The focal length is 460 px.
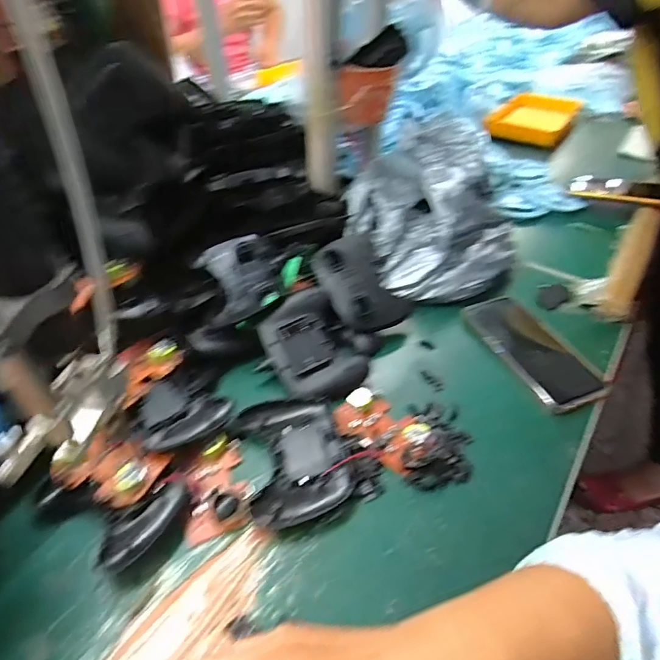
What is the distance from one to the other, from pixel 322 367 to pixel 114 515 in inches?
8.77

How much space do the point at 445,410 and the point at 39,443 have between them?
352mm

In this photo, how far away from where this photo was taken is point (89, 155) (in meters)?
0.437

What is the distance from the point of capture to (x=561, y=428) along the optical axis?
44.4cm

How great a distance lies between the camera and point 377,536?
36.5cm

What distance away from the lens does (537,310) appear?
0.571 m

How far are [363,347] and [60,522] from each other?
1.080 ft

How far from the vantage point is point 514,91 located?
44.36 inches

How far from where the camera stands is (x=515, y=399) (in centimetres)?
46.0

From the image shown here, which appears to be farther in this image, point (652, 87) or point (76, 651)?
point (652, 87)

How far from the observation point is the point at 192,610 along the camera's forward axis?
0.333 metres

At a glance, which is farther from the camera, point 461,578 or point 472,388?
point 472,388

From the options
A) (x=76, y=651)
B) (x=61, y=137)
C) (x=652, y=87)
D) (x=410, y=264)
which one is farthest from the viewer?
(x=652, y=87)

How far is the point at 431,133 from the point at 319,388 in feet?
1.206

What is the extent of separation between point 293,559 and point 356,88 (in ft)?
1.748

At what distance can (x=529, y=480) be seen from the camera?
0.398 m

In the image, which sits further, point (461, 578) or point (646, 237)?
point (646, 237)

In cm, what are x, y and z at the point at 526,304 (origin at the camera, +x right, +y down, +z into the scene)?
(24.9, -3.3, 58.0)

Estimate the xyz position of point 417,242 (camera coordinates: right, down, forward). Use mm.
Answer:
(109, -110, 570)

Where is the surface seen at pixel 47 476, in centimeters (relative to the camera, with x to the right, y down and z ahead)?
(-23.8, 12.3, 38.5)

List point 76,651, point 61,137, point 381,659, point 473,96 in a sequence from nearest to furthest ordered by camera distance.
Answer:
point 381,659 < point 61,137 < point 76,651 < point 473,96

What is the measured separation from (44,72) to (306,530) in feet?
1.109

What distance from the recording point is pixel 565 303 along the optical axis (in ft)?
1.930
